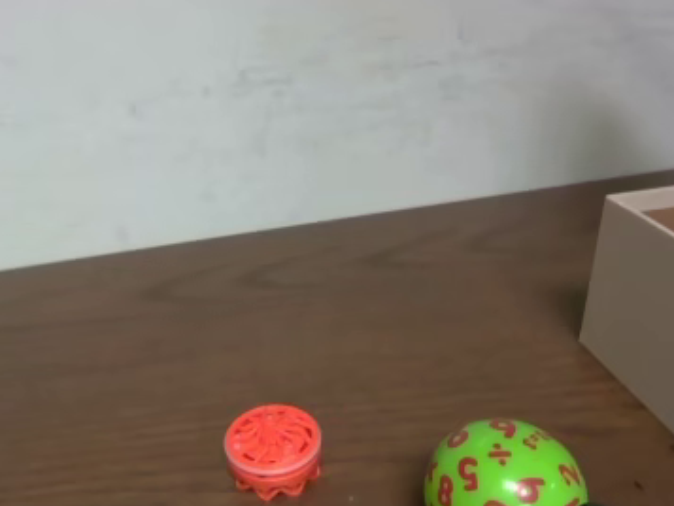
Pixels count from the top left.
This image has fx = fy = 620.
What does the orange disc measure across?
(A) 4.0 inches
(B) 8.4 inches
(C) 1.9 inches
C

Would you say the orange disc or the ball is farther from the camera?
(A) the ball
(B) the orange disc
B

